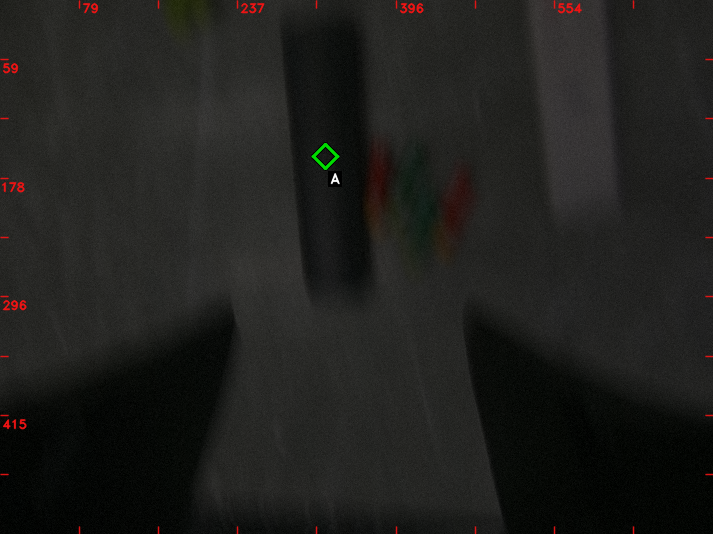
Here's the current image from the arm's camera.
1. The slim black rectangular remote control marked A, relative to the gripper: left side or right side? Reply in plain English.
Going by the photo, left.
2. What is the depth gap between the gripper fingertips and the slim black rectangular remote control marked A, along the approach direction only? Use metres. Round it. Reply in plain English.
I'd say 0.11 m.
